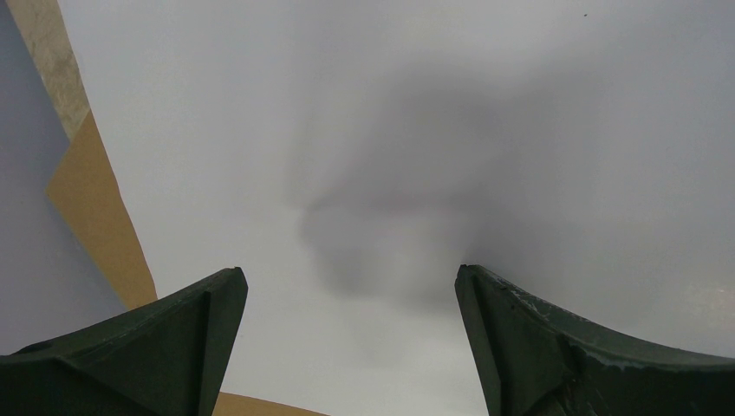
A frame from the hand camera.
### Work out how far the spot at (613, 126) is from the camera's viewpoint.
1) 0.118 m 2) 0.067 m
1) 0.118 m

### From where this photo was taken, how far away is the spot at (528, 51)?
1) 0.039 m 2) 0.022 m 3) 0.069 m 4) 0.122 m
4) 0.122 m

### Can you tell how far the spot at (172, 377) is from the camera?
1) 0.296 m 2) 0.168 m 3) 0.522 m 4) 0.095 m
4) 0.095 m

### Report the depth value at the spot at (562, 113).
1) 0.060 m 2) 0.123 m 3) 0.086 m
2) 0.123 m

